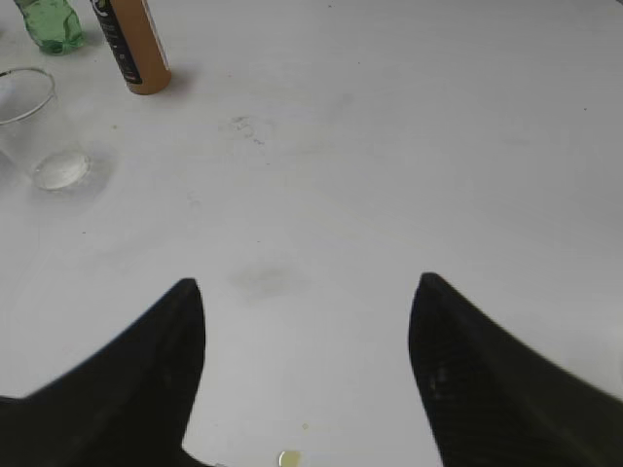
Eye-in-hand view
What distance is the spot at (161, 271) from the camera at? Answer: About 39.1 centimeters.
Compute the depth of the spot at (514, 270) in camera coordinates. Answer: I'd estimate 37.7 centimeters.
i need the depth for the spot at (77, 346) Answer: The spot at (77, 346) sits about 35.7 centimeters away.
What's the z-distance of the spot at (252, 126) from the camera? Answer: Around 48.9 centimeters.
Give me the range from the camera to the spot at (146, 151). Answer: Depth: 47.5 centimeters.
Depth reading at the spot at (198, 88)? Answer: 52.9 centimeters.
